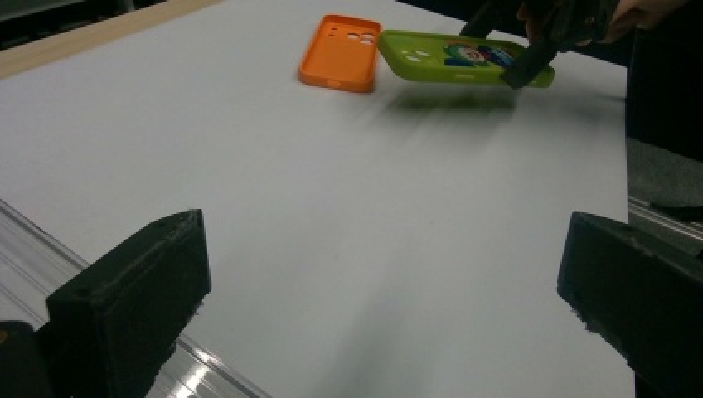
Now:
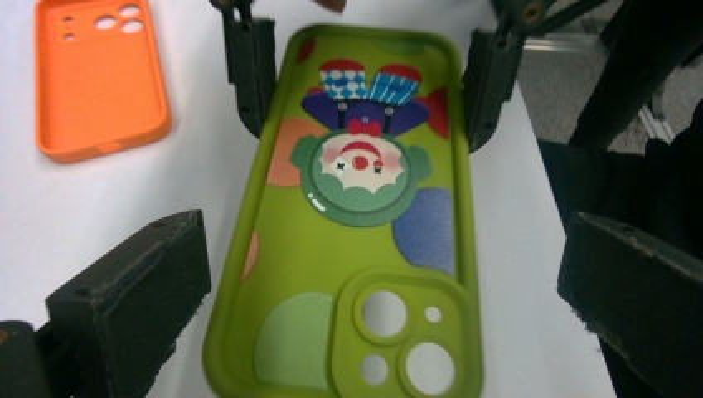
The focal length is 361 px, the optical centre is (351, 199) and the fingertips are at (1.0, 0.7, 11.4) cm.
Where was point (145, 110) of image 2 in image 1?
[359, 74]
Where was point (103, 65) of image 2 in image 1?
[344, 52]
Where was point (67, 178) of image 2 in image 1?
[305, 89]
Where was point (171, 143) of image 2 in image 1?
[367, 96]
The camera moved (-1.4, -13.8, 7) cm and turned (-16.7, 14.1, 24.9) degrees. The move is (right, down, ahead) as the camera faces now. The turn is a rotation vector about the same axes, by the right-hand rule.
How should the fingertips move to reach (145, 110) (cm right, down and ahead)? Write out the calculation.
In image 1: (359, 74)
Lens distortion: small
Without the rotation = (359, 74) rotated by (16.7, -14.1, -24.9) degrees = (173, -36)
Shift in y = -36 - 110 = -146 px
Pixels from centre = -36 - 199 = -235 px
Depth = (focal length × move down - pixels from centre × move ahead) / shift = (361 × (-13.8) - (-235) × 7) / (-146) = (-4981.8 - (-1645)) / (-146) = -3336.8 / (-146) = 22.9 cm
Right of the camera = (x - centre x) × depth / focal length = (145 - 351) × 22.9 / 361 = -13.1 cm
Down from the camera = (y - centre y) × depth / focal length = (110 - 199) × 22.9 / 361 = -5.6 cm
From the fingertips = (right, down, depth) - fingertips = (-13.1, -5.6, 22.9) - (1.0, 0.7, 11.4) = (-14.1, -6.3, 11.5) cm
Between the fingers? no
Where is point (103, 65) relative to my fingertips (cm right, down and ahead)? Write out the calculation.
In image 1: (344, 52)
Lens distortion: small
Without the rotation = (344, 52) rotated by (16.7, -14.1, -24.9) degrees = (140, -60)
Shift in y = -60 - 65 = -125 px
Pixels from centre = -60 - 199 = -259 px
Depth = (focal length × move down - pixels from centre × move ahead) / shift = (361 × (-13.8) - (-259) × 7) / (-125) = (-4981.8 - (-1813)) / (-125) = -3168.8 / (-125) = 25.4 cm
Right of the camera ≈ -17.7 cm
Down from the camera ≈ -9.5 cm
From the fingertips = (right, down, depth) - fingertips = (-17.7, -9.5, 25.4) - (1.0, 0.7, 11.4) = (-18.7, -10.2, 14.0) cm
Between the fingers? no
